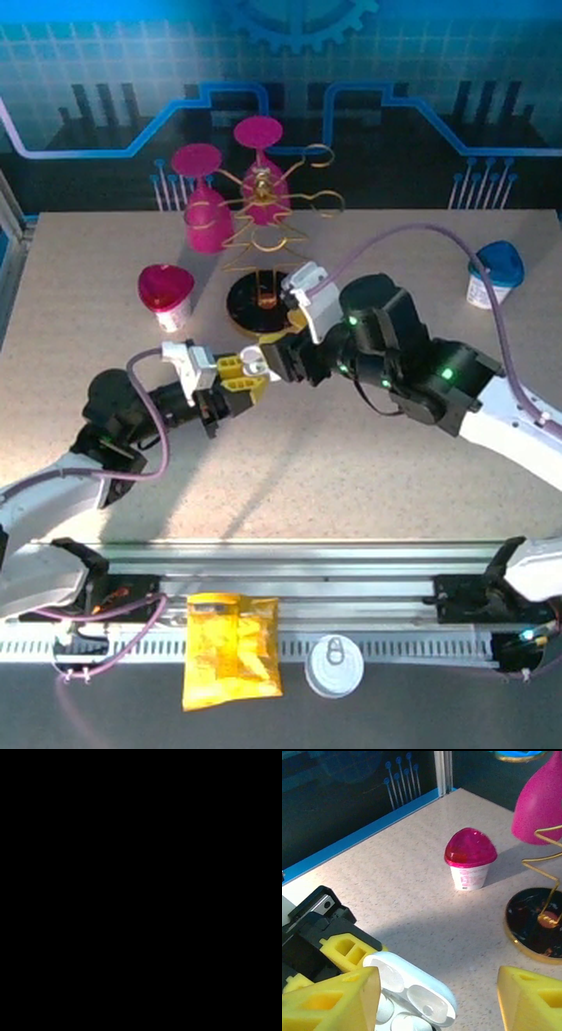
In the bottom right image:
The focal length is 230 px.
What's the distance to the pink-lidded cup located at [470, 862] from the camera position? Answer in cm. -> 41.2
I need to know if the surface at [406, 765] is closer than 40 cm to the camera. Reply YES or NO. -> NO
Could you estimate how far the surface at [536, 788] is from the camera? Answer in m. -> 0.307
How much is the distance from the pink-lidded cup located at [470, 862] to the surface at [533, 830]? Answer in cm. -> 11.9
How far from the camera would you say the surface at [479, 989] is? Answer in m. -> 0.365
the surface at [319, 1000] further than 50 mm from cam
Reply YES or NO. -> YES
